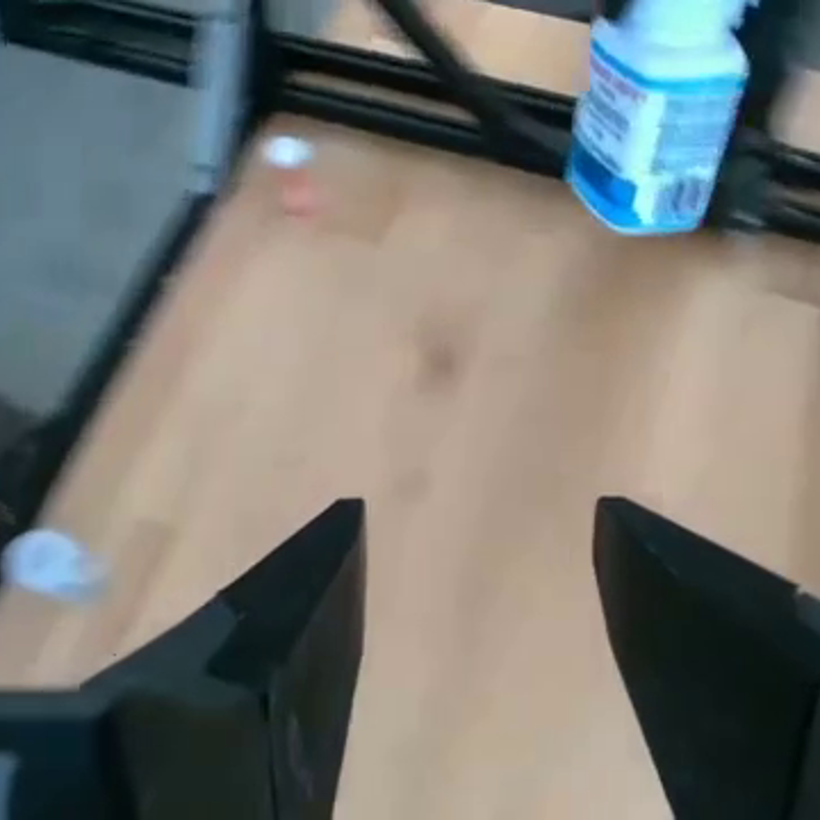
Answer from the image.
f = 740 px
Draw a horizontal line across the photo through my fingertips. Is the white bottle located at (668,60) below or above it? above
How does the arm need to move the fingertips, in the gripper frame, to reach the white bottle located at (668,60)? 0.070 m to the right, then 0.076 m up, then 0.153 m forward
